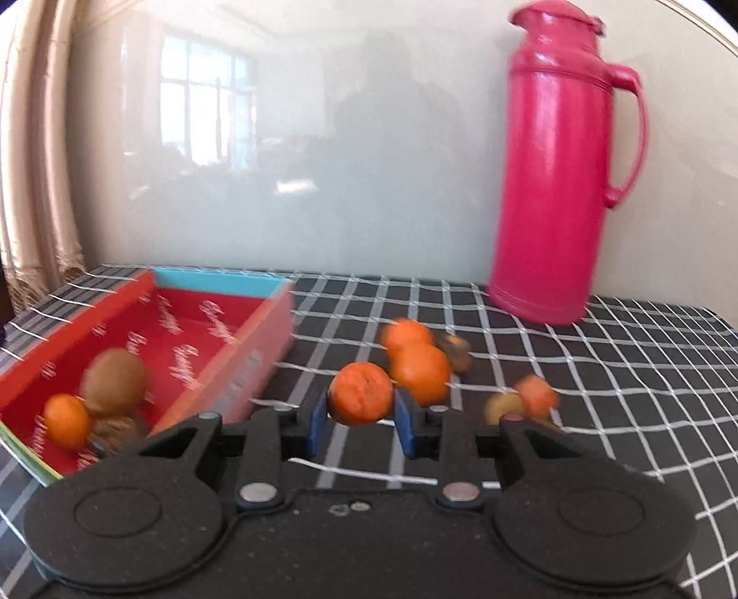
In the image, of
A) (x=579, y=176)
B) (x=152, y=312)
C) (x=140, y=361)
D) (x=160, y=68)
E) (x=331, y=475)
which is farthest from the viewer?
(x=160, y=68)

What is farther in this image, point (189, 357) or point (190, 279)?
point (190, 279)

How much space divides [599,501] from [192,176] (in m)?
0.594

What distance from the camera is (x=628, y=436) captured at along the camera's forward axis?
0.193 m

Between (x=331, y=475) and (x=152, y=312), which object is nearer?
(x=331, y=475)

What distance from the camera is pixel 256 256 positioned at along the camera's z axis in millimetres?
519

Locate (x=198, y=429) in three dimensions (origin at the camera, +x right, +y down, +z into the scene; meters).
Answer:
(-0.043, 0.030, 0.078)

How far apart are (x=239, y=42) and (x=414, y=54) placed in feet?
0.857

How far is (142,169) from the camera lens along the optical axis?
1.577ft

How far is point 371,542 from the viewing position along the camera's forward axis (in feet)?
0.148

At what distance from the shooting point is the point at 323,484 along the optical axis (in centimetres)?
18.0

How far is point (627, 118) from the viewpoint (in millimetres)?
320

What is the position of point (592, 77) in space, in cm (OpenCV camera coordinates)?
(23.4, -24.0, 22.7)

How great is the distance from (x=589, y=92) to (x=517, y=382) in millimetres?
300

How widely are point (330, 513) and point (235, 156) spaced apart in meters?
0.518

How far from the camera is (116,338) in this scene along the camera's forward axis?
271 mm

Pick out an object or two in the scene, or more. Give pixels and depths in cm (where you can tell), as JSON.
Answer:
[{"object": "kiwi", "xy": [114, 381], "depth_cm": 18.3}, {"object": "tangerine", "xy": [361, 399]}, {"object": "red box", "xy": [258, 364], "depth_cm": 24.3}]

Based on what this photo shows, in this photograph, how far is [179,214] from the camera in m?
0.509
